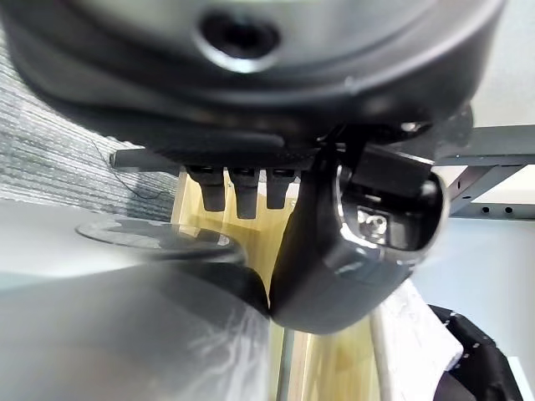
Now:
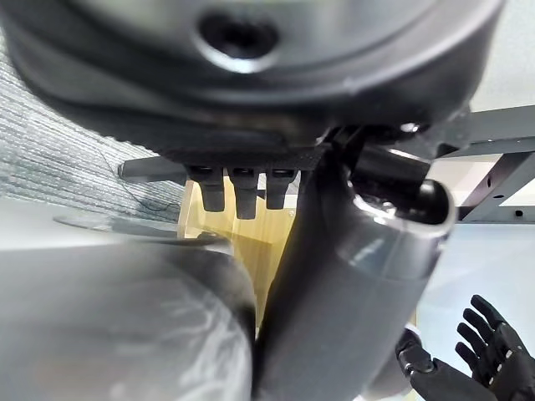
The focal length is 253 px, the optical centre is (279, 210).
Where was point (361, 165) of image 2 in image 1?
on the gripper
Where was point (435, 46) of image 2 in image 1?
on the gripper
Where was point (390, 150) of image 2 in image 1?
moved
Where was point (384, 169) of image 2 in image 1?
on the gripper
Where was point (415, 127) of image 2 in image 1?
on the gripper
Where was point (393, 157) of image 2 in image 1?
on the gripper
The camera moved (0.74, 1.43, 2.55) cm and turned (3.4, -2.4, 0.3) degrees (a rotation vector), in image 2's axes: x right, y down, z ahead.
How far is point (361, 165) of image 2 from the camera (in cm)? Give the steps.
Match in image 1: it moves with the camera, so can't triangulate
Depth by eye ~ 6.4 cm
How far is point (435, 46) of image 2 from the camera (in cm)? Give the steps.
Match in image 1: it moves with the camera, so can't triangulate
Depth by eye ~ 4.4 cm
